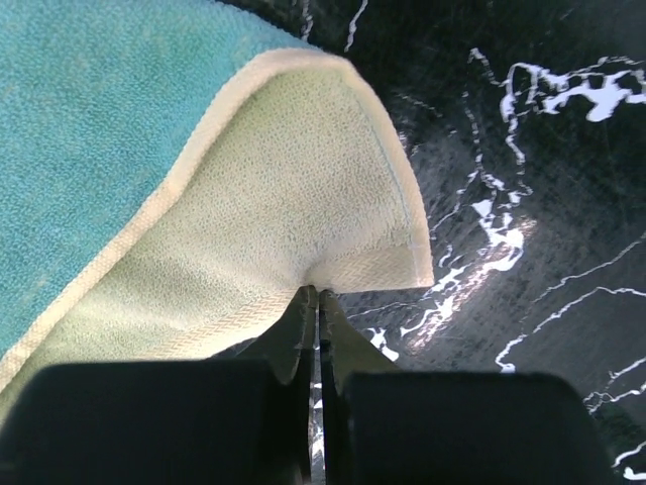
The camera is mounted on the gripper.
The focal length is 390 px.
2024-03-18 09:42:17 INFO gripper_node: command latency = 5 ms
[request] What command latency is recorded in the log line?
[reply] The recorded command latency is 5 ms.
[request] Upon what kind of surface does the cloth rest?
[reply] A veined, marble-like surface
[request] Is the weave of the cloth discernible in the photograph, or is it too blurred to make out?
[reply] The texture of the cloth is clearly discernible.
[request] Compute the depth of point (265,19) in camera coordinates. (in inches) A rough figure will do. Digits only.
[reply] 4
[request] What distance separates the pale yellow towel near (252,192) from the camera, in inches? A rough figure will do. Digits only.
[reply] 5
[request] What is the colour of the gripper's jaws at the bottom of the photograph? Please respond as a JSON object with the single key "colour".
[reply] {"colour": "black"}
